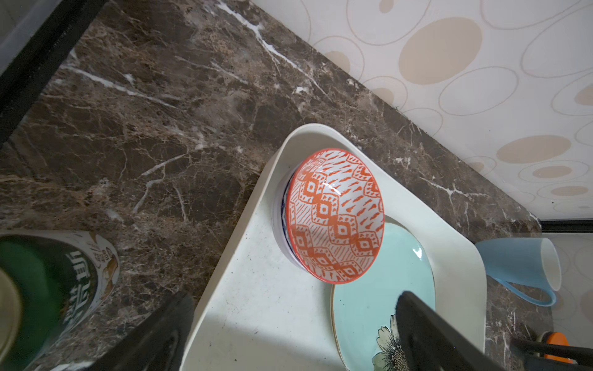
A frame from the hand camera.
[request] If the jaws kept going straight ahead, would they pass within 1 inch of the red-white patterned bowl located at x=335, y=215?
[reply] no
[request] How far must I push the gripper forward so the fingertips line up with the red-white patterned bowl (inches)? No need to be exact. Write numbers in words.
[reply] five inches
